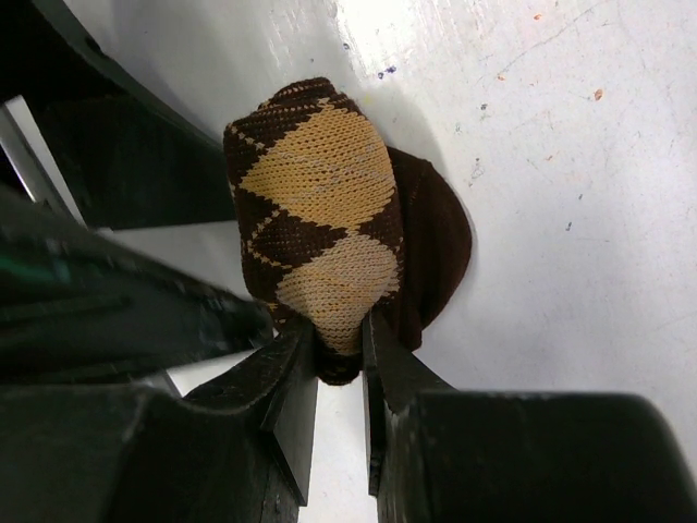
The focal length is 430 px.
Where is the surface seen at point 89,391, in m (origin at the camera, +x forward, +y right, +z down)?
(0.035, -0.022, 0.011)

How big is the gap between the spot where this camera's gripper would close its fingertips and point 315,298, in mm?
32

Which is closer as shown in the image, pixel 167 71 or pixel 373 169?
pixel 373 169

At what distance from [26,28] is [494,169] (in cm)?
14.8

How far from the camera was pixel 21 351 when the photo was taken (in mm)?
96

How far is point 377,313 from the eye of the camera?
130mm

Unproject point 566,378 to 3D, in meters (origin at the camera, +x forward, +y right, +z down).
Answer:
(0.159, 0.078, 0.044)

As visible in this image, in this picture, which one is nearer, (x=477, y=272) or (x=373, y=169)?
(x=373, y=169)

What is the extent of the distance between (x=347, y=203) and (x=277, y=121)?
0.028 meters

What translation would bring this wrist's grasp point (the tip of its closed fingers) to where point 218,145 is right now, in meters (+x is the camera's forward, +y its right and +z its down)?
(0.006, -0.045, -0.060)

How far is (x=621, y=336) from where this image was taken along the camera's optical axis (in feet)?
0.478

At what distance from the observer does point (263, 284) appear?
0.423 ft

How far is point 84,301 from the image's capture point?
0.092m

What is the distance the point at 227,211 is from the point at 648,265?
0.485ft

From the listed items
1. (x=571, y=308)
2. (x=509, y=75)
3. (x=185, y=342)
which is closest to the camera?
(x=185, y=342)

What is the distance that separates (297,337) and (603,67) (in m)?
0.112

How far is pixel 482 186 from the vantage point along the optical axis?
5.62 inches

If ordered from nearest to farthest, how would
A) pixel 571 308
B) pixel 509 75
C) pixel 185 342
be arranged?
1. pixel 185 342
2. pixel 509 75
3. pixel 571 308

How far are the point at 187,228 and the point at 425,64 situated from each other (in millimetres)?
124

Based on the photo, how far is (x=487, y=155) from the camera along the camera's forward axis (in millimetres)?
138

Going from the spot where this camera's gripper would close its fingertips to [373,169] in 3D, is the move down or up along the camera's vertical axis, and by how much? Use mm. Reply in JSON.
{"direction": "up", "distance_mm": 43}

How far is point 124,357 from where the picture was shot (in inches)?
4.11

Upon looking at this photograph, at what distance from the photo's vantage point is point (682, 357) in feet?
0.465

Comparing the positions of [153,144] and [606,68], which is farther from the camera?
[153,144]

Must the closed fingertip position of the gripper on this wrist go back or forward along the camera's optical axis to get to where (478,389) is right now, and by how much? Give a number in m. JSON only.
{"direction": "forward", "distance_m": 0.028}

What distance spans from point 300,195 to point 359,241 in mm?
20

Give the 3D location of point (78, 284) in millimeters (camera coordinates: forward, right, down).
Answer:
(89, -58, 5)
